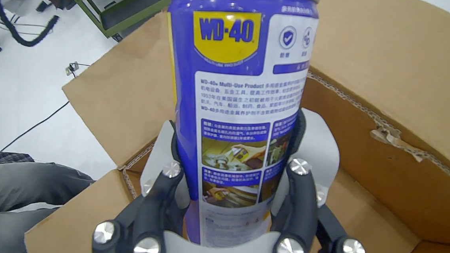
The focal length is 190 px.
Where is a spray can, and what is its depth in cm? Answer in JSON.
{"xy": [243, 16], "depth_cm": 5.7}
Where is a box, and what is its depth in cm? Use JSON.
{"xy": [397, 83], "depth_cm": 16.2}
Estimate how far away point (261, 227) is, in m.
0.11
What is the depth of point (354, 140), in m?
0.21
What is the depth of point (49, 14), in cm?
214.6
